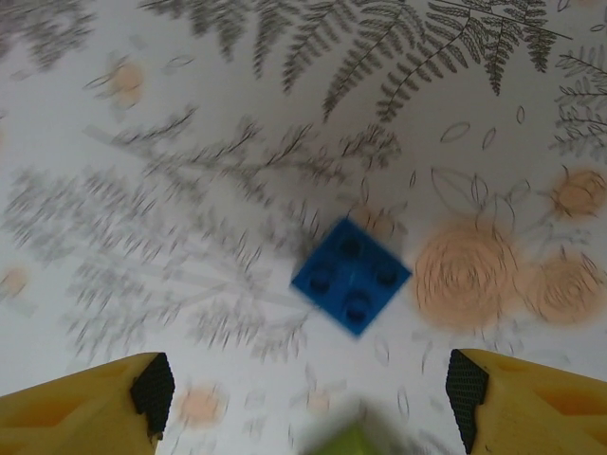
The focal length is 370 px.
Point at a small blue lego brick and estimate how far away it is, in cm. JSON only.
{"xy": [350, 275], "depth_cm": 12.8}
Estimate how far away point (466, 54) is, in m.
0.14
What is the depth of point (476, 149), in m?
0.14
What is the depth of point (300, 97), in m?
0.14
